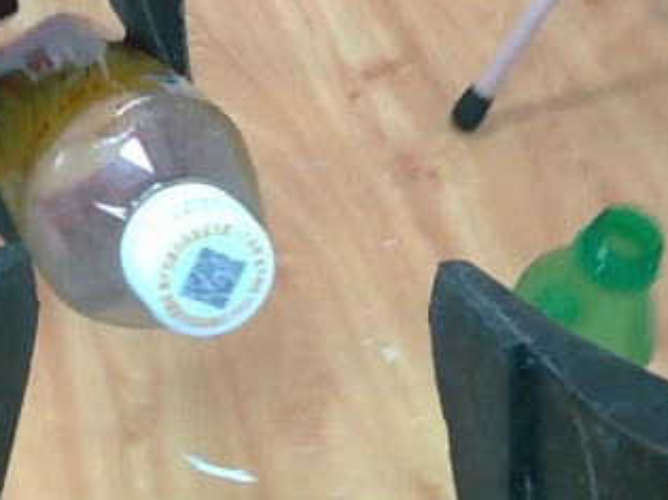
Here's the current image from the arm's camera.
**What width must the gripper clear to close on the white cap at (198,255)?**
For the white cap at (198,255), the width is 0.030 metres.

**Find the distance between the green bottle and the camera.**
The distance between the lens and the green bottle is 0.339 metres.

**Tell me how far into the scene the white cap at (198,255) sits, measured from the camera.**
The estimated depth of the white cap at (198,255) from the camera is 0.197 metres.

